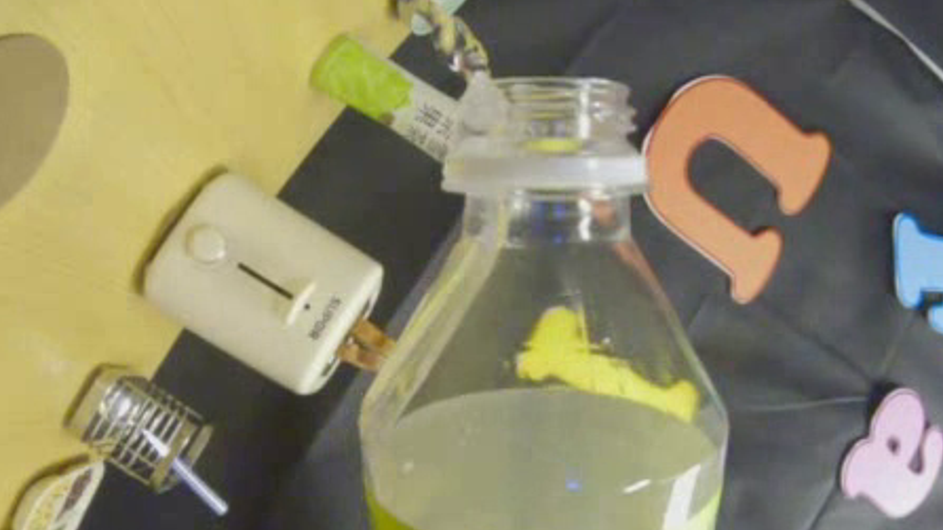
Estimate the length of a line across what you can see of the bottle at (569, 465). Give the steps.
True size ≈ 5.6 cm
Edges: (363, 465), (724, 465)
Apparent size = 724 - 363 = 361 px
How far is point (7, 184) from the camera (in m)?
0.312
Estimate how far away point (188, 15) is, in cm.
39.4
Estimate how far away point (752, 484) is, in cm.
95.7
